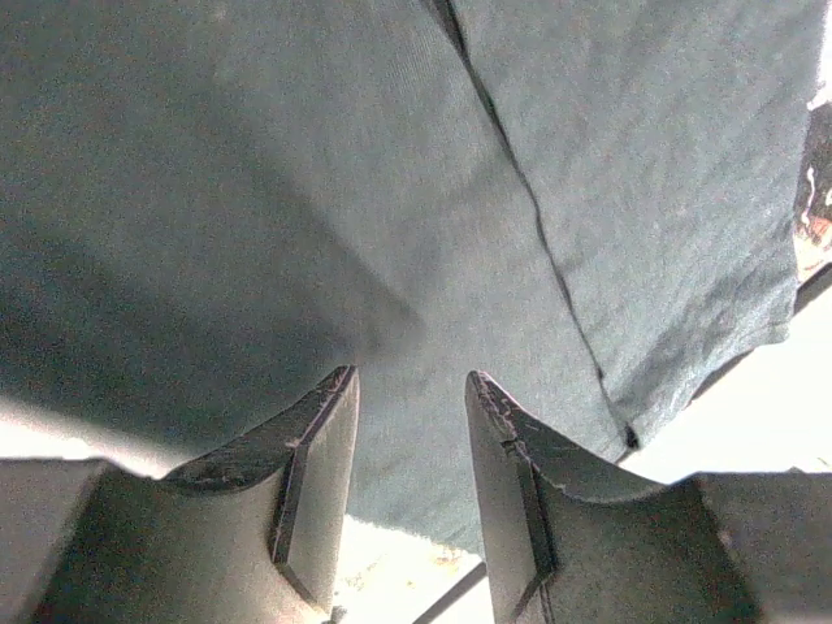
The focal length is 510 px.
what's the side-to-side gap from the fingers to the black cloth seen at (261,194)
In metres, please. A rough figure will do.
Left: 0.03 m
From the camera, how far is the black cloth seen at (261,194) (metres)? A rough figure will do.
Around 0.11 m
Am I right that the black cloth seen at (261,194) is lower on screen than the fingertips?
No
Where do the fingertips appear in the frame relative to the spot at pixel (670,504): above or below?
Above
